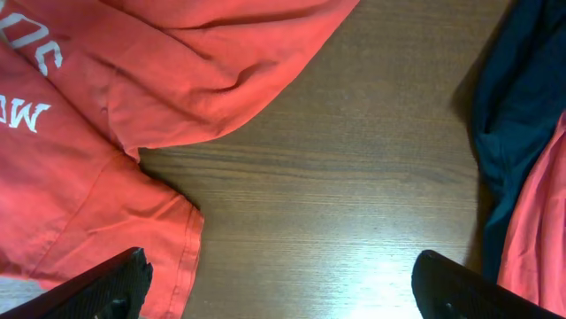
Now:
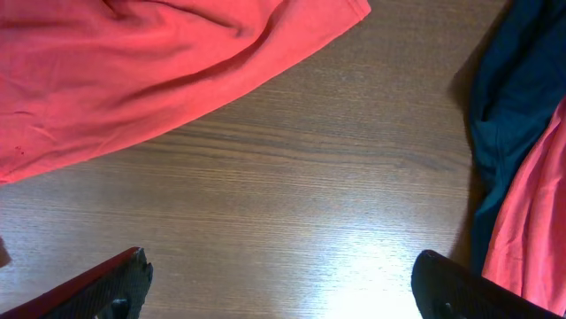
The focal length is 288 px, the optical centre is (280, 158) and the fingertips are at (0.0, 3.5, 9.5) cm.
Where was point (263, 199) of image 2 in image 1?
[272, 218]
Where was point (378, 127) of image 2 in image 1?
[382, 143]
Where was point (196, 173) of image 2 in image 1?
[206, 194]
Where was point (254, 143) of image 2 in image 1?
[261, 163]
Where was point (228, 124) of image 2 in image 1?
[235, 146]
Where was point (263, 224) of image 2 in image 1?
[272, 243]
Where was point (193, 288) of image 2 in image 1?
[205, 309]
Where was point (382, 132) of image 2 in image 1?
[386, 148]
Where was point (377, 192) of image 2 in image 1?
[384, 207]
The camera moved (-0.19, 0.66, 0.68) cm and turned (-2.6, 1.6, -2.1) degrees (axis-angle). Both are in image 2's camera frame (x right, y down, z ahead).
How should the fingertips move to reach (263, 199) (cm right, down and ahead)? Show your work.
In image 1: (272, 218)
Lens distortion: small
Without the rotation = (272, 218) rotated by (2.6, -1.6, 2.1) degrees = (262, 204)
Disparity in y = 204 - 199 = 5 px, too small to triangulate
Depth ~ 30.9 cm
Right of the camera = (x - centre x) * depth / focal length = (263 - 280) * 30.9 / 288 = -1.8 cm
Down from the camera = (y - centre y) * depth / focal length = (199 - 158) * 30.9 / 288 = 4.4 cm
From the fingertips = (right, down, depth) - fingertips = (-1.8, 4.4, 30.9) - (0.0, 3.5, 9.5) = (-1.8, 0.9, 21.4) cm
Between the fingers? no
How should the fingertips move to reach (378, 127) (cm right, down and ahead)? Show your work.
In image 1: (382, 143)
Lens distortion: small
Without the rotation = (382, 143) rotated by (2.6, -1.6, 2.1) degrees = (374, 134)
Disparity in y = 134 - 127 = 7 px, too small to triangulate
Depth ~ 31.0 cm
Right of the camera = (x - centre x) * depth / focal length = (378 - 280) * 31.0 / 288 = 10.5 cm
Down from the camera = (y - centre y) * depth / focal length = (127 - 158) * 31.0 / 288 = -3.3 cm
From the fingertips = (right, down, depth) - fingertips = (10.5, -3.3, 31.0) - (0.0, 3.5, 9.5) = (10.5, -6.8, 21.5) cm
Between the fingers? no
